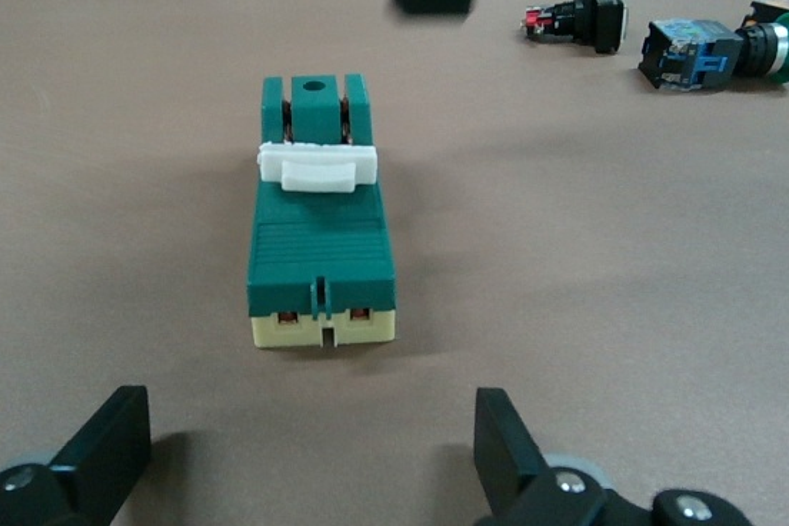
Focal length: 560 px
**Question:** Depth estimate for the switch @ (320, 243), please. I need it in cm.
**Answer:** Estimated at 16.8 centimeters.

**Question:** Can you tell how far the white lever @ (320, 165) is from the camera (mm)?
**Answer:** It's roughly 177 millimeters from the lens.

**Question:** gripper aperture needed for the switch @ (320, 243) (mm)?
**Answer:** I'd estimate 42 millimeters.

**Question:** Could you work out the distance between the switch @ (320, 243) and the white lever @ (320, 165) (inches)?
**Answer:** ~1.0 inches

